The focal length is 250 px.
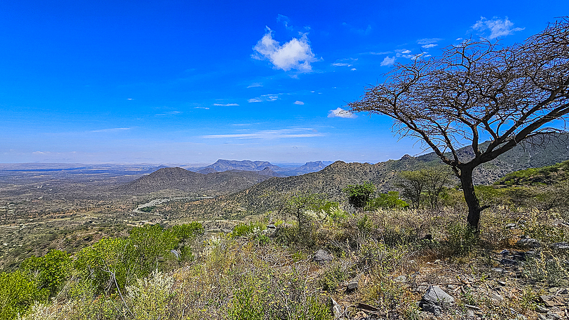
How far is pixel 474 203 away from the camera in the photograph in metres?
5.82

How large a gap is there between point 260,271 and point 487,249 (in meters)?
4.72

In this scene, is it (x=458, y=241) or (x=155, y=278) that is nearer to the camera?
(x=155, y=278)

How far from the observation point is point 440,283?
378 centimetres

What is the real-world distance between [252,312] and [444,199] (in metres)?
17.5

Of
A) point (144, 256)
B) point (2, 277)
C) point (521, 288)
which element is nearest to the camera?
point (521, 288)

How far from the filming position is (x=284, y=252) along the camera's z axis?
6.66 m

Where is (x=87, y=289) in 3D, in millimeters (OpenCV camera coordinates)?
(-5114, 3391, 6204)

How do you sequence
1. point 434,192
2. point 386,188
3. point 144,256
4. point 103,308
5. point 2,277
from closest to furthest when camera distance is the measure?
point 103,308, point 2,277, point 144,256, point 434,192, point 386,188

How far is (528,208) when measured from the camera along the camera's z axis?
8618 mm

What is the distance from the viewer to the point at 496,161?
132ft

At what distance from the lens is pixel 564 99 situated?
482cm

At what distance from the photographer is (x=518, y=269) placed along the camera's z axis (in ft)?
12.9

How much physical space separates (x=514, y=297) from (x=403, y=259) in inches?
61.4

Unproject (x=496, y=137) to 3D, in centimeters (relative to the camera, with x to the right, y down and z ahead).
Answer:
(474, -49, 559)

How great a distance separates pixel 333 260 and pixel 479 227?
359 centimetres

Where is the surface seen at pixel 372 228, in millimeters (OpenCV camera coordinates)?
(2640, 2081, 7372)

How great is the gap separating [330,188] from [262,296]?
4645 centimetres

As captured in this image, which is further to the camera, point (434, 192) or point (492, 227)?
point (434, 192)

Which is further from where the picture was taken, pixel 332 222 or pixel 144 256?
pixel 144 256

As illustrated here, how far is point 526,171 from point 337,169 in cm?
3642

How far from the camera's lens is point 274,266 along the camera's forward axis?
490 cm

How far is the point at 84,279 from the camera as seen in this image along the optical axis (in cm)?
851
